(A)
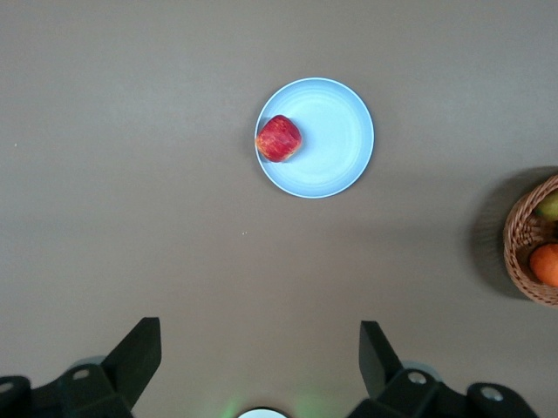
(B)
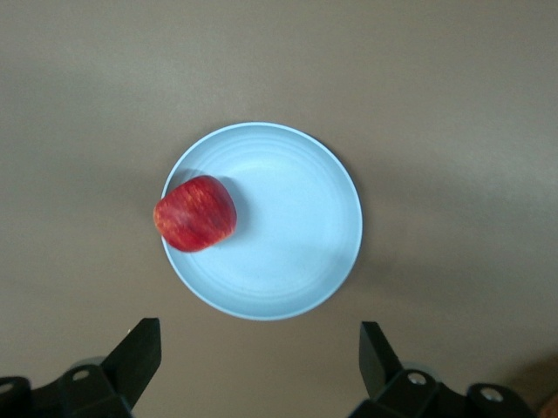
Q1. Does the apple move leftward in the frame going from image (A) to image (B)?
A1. yes

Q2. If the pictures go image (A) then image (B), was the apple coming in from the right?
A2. yes

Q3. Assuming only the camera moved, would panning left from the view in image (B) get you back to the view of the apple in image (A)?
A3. yes

